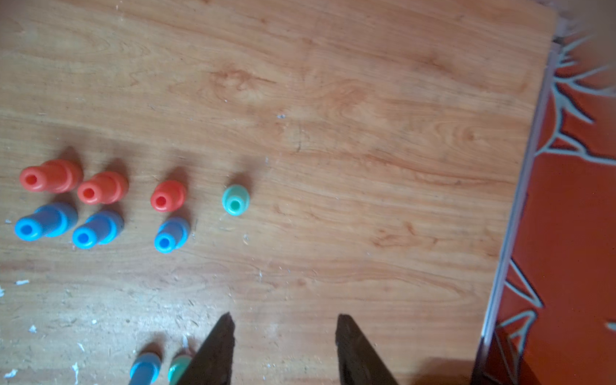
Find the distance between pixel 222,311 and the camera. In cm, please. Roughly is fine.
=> 25 centimeters
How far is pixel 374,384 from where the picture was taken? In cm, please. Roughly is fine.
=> 7 centimeters
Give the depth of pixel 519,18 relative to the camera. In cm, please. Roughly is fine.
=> 31 centimeters
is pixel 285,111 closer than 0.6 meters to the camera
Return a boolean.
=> true
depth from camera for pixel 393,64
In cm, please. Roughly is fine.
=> 27 centimeters
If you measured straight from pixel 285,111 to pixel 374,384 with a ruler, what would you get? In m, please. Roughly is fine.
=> 0.22 meters
